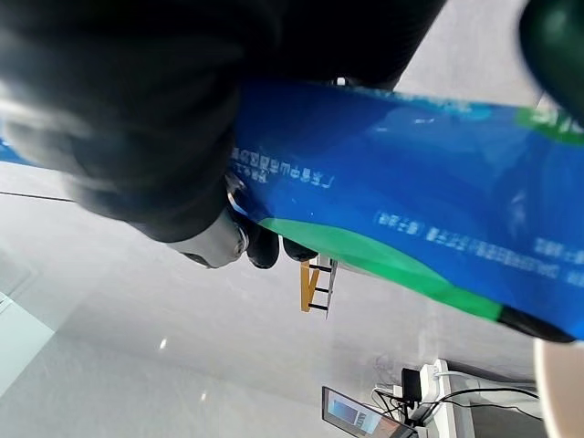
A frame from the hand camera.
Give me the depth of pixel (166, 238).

8.2 cm

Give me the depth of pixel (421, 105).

7.5 cm

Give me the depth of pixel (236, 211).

10.5 cm

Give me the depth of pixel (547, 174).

6.5 cm

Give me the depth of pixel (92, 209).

6.8 cm

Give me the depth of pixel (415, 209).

7.9 cm

